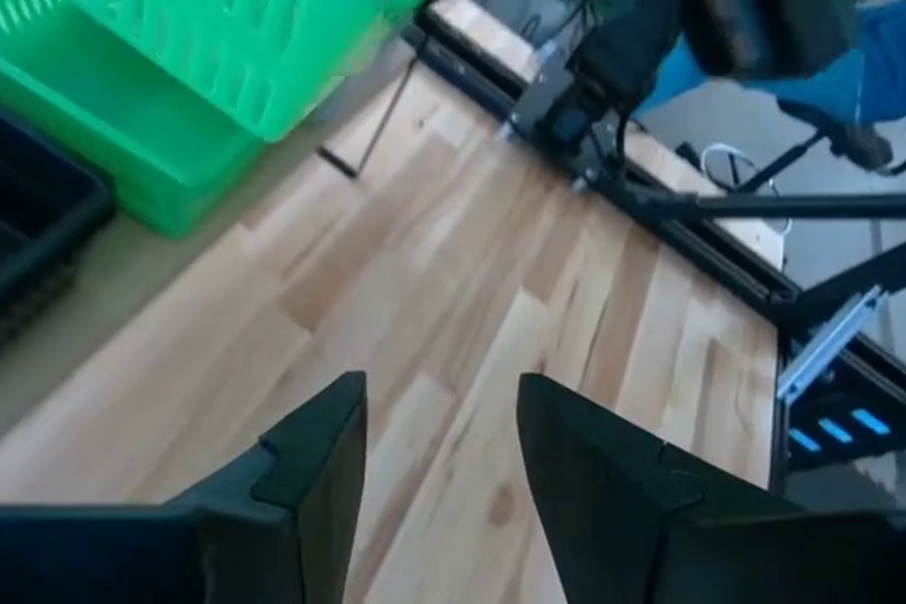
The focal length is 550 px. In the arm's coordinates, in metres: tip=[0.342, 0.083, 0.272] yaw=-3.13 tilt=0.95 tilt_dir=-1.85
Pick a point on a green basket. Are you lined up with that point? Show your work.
Green basket: at (17, 43)
Spot straight below the gripper: (249, 559)
Offset right in the picture ≈ -0.169 m
Offset up in the picture ≈ 0.215 m
Picture right, in the arm's axes = (cos(yaw), sin(yaw)) = (cos(-3.13), sin(-3.13)) = (-1.000, -0.012)
Picture up, in the arm's axes = (-sin(yaw), cos(yaw)) = (0.012, -1.000)
Move = offset right × picture right + offset up × picture up = -0.169 × (-1.000, -0.012) + 0.215 × (0.012, -1.000) = (0.172, -0.213) m
Target = tip + move = (0.342, 0.083) + (0.172, -0.213) = (0.514, -0.130) m
Length of the move = √(0.172² + (-0.213)²) = 0.274 m
Lined up (within 0.02 m)? 0.274 ≥ 0.02, so no
